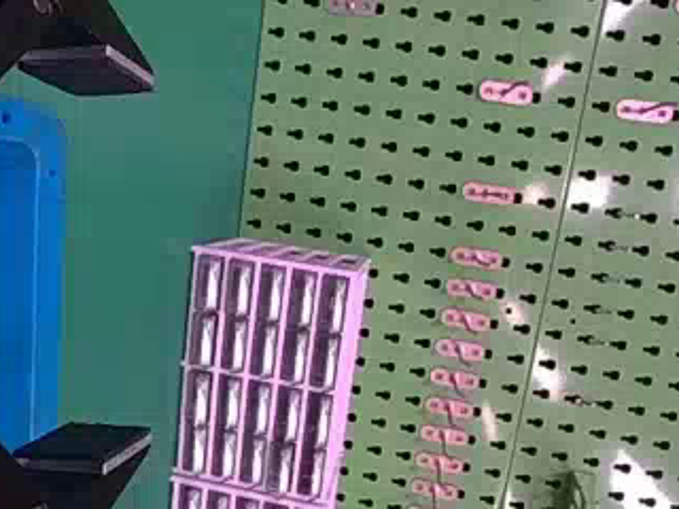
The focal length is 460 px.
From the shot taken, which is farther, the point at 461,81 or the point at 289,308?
the point at 461,81

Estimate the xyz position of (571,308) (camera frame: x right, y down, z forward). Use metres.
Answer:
(0.360, 0.084, 0.682)

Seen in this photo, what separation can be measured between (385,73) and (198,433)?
58.6cm

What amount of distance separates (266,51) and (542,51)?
1.361ft

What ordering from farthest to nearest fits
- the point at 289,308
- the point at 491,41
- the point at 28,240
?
the point at 491,41, the point at 289,308, the point at 28,240

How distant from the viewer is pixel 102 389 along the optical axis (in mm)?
481

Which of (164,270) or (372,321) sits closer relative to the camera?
(164,270)

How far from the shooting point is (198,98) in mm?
573

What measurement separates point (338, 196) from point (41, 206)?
0.508m

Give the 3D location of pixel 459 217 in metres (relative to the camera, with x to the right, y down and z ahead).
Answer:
(0.186, -0.057, 0.697)

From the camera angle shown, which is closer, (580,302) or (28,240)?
(28,240)

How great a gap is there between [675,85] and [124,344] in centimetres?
79.7

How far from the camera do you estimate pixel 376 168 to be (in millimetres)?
711

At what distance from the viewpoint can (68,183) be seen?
39.4cm

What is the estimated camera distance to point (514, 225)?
68.4cm

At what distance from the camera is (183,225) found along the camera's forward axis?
1.928ft

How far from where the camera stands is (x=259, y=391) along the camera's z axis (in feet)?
2.053

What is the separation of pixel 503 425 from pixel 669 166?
18.44 inches

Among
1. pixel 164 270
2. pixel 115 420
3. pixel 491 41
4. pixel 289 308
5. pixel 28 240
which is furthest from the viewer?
pixel 491 41

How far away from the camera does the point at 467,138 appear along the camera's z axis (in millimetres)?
681

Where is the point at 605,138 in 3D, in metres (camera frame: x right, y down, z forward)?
(0.392, -0.170, 0.645)

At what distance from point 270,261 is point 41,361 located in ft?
1.153

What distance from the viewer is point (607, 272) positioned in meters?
0.666
